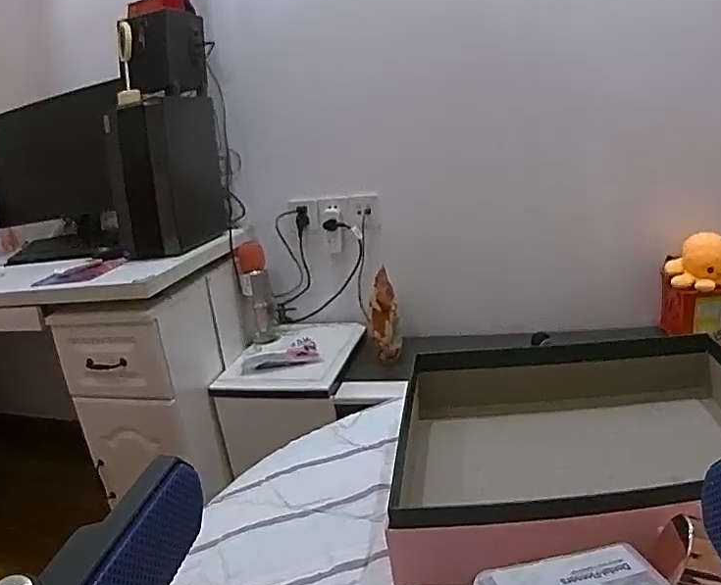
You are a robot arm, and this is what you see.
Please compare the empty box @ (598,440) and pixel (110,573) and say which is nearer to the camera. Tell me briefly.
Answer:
Pixel (110,573) is closest.
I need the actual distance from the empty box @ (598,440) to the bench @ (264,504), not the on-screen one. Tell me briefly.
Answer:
Roughly 0.27 meters in a straight line.
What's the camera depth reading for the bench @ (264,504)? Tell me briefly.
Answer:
0.43 meters or so.
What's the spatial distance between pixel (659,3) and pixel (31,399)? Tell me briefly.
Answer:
Just about 2.49 meters.
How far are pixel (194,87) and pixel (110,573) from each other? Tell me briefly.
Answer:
1.52 meters
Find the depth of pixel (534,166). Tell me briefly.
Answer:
Approximately 1.45 meters.
